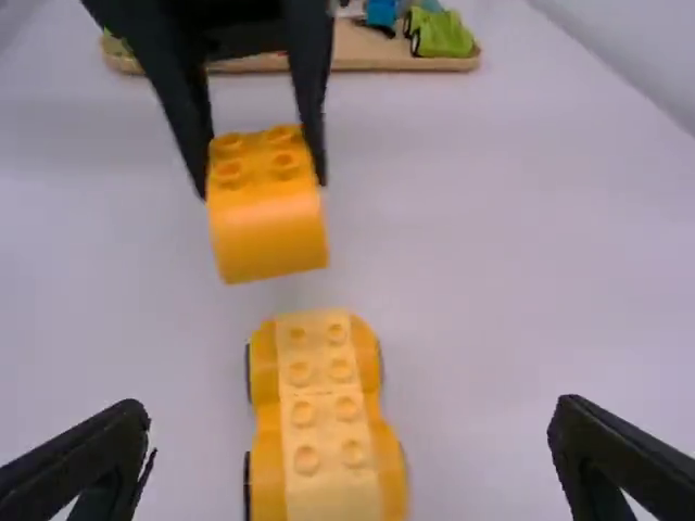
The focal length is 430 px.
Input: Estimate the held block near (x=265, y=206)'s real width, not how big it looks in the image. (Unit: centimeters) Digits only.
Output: 3.1
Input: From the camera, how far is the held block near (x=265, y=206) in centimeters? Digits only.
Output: 11.9
